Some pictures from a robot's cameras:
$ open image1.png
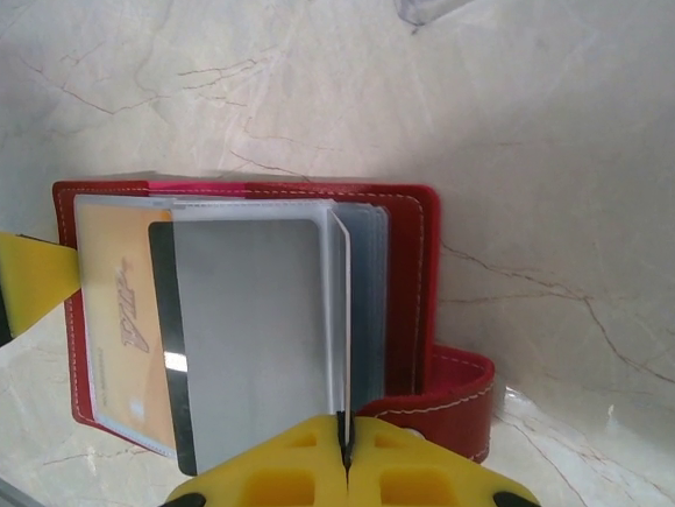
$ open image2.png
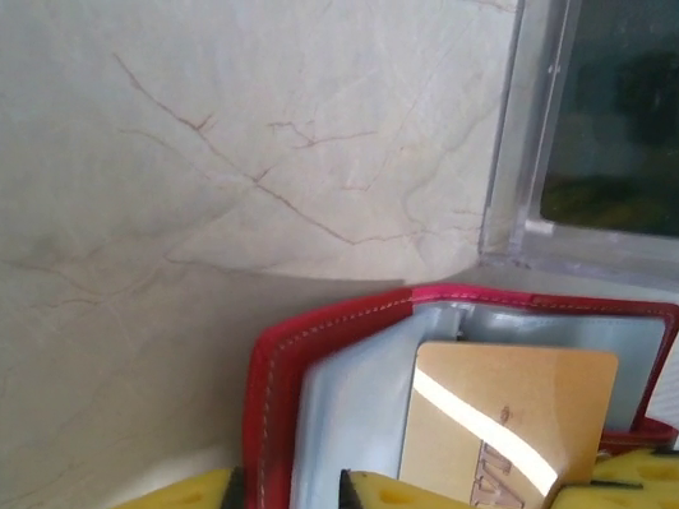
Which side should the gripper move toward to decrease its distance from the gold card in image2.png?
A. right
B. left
A

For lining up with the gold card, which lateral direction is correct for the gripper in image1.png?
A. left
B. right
A

